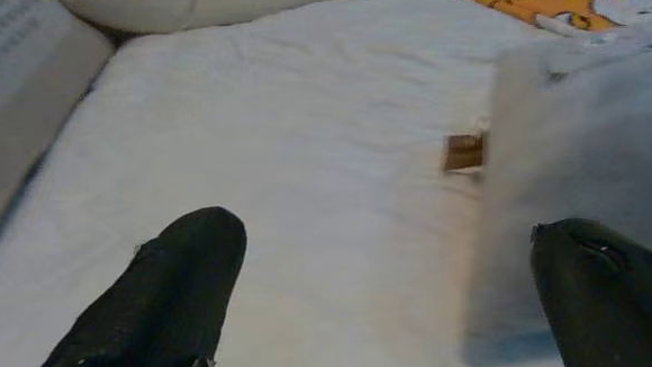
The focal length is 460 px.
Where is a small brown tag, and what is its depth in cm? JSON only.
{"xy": [463, 151], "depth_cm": 41.4}
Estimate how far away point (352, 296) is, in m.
0.322
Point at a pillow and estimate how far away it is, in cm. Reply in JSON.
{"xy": [596, 122], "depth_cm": 24.0}
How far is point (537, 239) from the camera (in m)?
0.101
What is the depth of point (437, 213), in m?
0.382
